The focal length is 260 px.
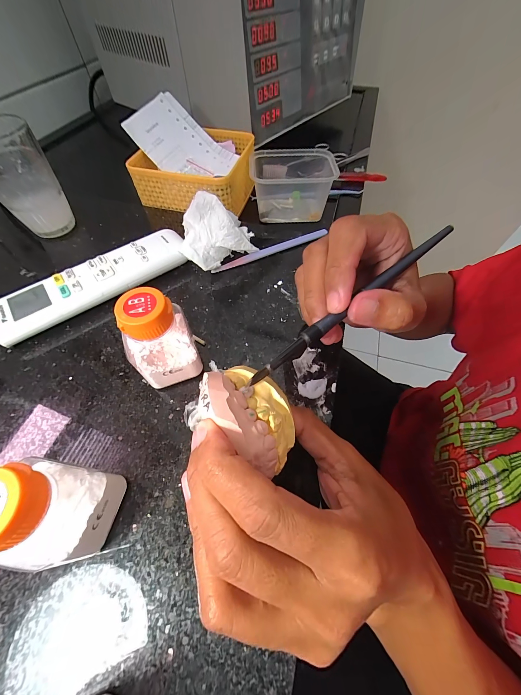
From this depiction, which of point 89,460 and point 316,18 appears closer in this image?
point 89,460

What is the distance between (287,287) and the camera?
0.25 metres

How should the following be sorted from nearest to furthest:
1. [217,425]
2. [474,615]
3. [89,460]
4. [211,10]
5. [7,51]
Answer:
[217,425] → [89,460] → [474,615] → [211,10] → [7,51]

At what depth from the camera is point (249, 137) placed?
350mm

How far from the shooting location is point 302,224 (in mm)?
348

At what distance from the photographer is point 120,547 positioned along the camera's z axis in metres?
0.15

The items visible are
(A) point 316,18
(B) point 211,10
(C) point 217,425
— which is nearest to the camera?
(C) point 217,425

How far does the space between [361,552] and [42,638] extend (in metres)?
0.16

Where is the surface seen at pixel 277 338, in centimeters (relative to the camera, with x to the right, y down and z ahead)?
(1.5, -0.8, 22.2)

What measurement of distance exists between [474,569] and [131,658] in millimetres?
272

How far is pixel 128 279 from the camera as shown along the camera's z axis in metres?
0.24

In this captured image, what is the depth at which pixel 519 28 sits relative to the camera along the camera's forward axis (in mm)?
631

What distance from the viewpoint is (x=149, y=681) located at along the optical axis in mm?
120

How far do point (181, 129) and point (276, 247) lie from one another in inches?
8.79

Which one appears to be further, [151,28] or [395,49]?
[395,49]

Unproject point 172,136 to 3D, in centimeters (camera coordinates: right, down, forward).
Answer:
(-11.5, -27.6, 33.4)

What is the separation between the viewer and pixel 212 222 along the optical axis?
24.4 cm

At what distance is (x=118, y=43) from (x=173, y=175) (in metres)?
0.37

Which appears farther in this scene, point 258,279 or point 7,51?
point 7,51

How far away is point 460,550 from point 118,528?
0.30m

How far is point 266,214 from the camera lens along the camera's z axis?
13.59 inches

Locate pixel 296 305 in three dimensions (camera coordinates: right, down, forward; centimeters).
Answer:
(3.4, -4.0, 24.2)
